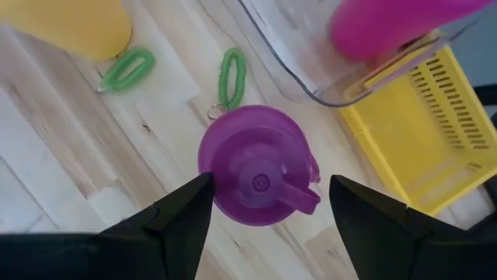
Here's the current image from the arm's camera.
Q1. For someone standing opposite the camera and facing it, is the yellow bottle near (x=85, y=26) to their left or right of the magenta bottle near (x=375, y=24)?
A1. right

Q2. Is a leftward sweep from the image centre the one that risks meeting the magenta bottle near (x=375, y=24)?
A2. no

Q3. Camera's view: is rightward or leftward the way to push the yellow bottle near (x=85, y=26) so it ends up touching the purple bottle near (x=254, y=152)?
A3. rightward

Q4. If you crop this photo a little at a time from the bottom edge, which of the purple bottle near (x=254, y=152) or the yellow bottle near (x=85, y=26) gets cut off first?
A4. the purple bottle

